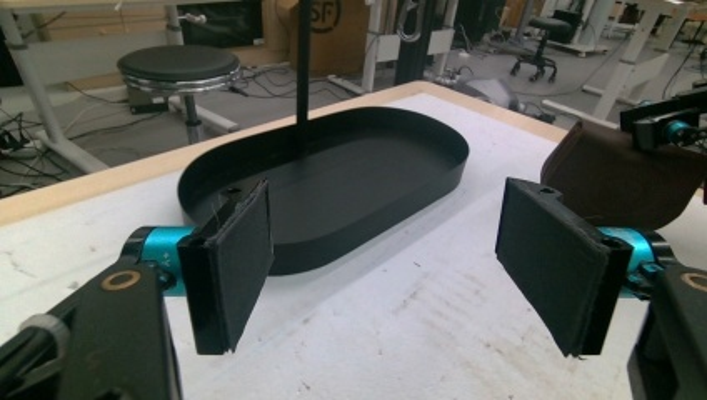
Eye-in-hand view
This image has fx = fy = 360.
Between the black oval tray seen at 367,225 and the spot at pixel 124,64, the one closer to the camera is the black oval tray seen at 367,225.
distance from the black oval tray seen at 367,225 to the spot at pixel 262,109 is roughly 6.6 ft
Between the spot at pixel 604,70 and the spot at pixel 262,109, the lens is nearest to the spot at pixel 262,109.
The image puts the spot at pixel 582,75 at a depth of 11.7 ft.
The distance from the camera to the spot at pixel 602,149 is 1.0 ft.
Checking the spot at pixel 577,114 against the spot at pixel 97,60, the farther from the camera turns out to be the spot at pixel 577,114.
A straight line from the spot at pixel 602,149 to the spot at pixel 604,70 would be 14.0 ft long.
